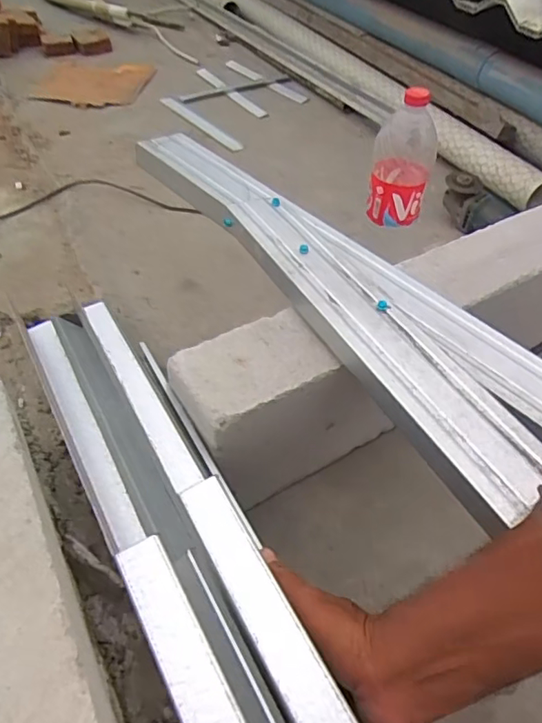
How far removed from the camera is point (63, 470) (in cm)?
46.3

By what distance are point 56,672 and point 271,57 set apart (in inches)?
65.10

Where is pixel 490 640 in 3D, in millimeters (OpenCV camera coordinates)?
(124, 158, 311)

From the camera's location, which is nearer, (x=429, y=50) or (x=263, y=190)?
(x=263, y=190)

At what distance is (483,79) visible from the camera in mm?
1226

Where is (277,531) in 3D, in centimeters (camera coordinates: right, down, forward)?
(0.8, 19.6, 63.5)

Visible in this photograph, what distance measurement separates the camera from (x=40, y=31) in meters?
1.628

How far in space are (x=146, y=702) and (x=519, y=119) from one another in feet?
4.041

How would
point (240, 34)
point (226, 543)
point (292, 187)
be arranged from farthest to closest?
point (240, 34) > point (292, 187) > point (226, 543)

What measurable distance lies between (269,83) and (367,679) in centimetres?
148.4

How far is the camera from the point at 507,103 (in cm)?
118.5

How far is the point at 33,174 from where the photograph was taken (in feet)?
3.724

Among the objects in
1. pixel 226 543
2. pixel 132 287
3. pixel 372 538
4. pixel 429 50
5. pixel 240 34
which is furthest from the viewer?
pixel 240 34

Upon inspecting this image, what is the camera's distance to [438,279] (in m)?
0.638

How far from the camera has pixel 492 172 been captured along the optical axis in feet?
3.533

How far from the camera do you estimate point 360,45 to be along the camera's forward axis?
144.1 centimetres

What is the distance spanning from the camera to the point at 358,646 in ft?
1.129

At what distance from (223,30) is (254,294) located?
4.078 ft

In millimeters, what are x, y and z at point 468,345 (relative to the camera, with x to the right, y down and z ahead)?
(186, -15, 518)

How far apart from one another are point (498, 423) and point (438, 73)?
115.0 centimetres

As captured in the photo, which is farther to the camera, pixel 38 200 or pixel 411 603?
pixel 38 200

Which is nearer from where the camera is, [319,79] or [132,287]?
[132,287]

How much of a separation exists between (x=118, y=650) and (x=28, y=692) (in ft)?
0.470
